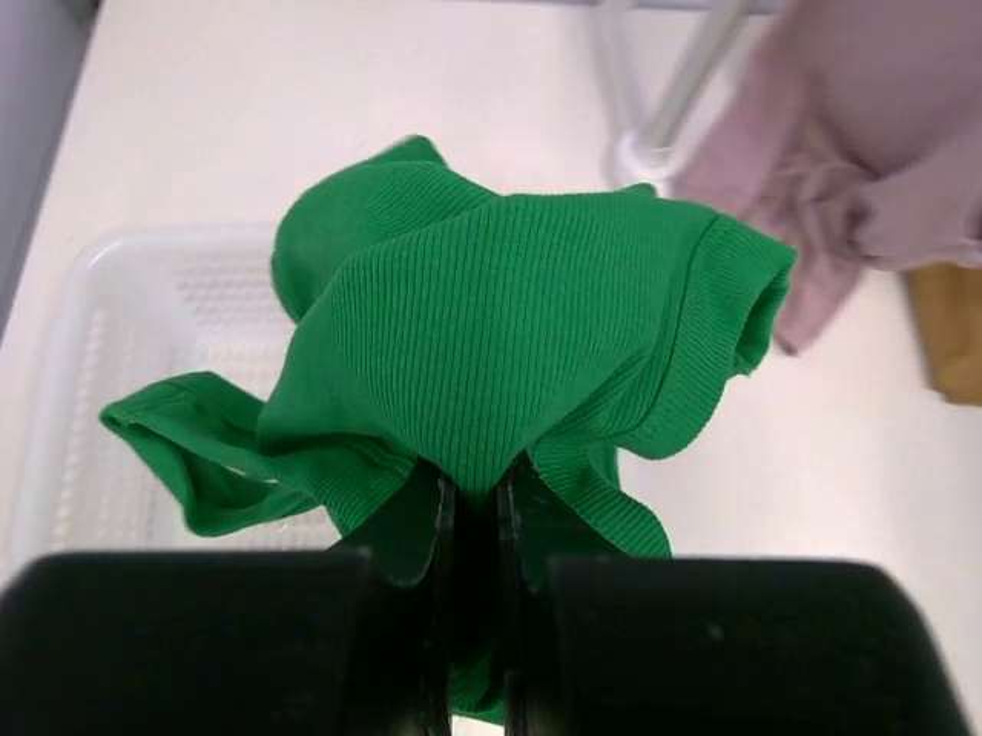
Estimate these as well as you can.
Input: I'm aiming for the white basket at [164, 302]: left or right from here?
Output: Left
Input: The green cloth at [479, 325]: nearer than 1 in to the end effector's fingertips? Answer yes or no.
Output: No
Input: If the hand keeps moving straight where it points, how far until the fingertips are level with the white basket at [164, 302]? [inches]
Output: Around 8.9 in
